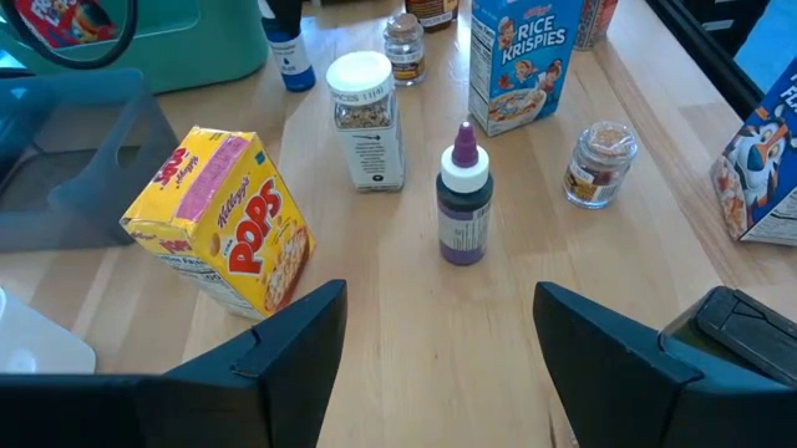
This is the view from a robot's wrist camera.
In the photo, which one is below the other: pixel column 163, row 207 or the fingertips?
the fingertips
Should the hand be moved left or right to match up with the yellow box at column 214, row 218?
left
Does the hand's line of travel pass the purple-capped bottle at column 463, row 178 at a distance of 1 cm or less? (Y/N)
N
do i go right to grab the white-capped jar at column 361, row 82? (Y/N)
N
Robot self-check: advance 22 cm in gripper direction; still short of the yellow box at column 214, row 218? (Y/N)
N
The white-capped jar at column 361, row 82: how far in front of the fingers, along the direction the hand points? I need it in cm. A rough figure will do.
around 19 cm
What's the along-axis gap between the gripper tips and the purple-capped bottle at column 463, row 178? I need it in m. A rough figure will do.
around 0.13 m
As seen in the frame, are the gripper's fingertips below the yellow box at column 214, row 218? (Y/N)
Y
